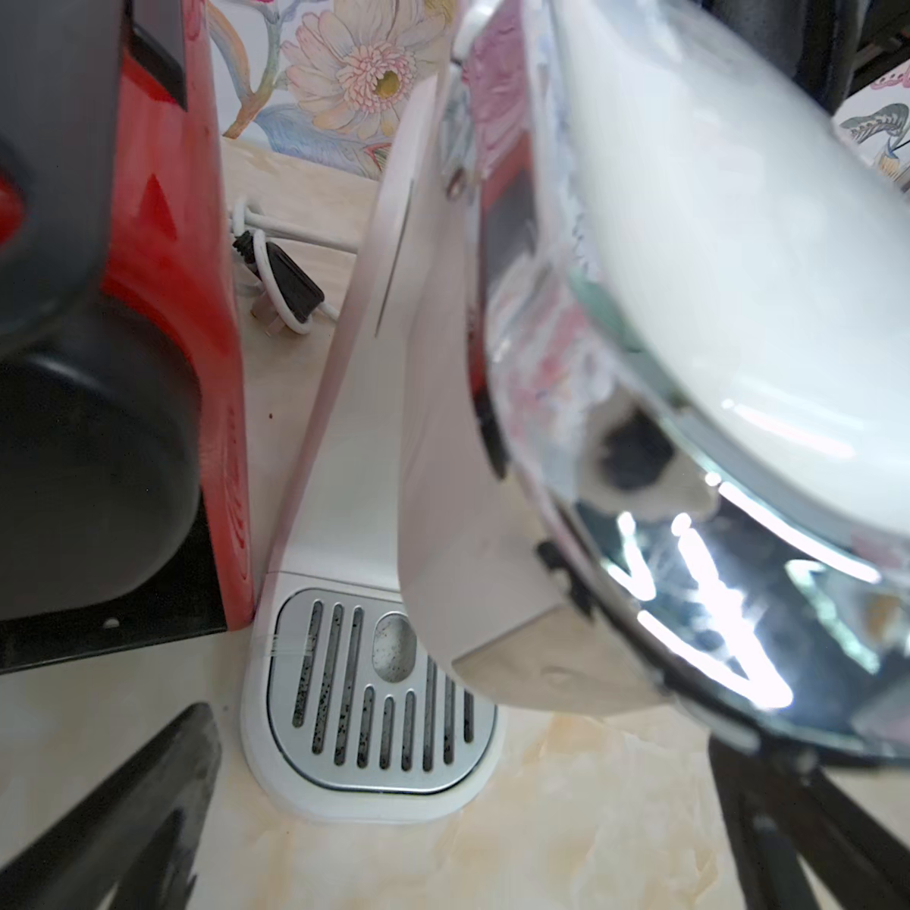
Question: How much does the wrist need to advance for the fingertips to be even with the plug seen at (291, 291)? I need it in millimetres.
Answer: 262 mm more.

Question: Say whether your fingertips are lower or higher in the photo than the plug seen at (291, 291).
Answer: In the photo, the fingertips appear lower than the plug seen at (291, 291).

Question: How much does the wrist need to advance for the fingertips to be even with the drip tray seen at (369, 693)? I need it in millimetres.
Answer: 86 mm more.

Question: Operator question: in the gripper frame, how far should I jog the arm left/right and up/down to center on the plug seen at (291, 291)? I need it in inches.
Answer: Move 4 in left and 1 in up.

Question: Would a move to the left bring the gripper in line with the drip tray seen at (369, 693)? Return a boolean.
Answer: true

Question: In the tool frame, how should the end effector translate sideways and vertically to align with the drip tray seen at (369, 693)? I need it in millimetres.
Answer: Move 42 mm left and 99 mm down.

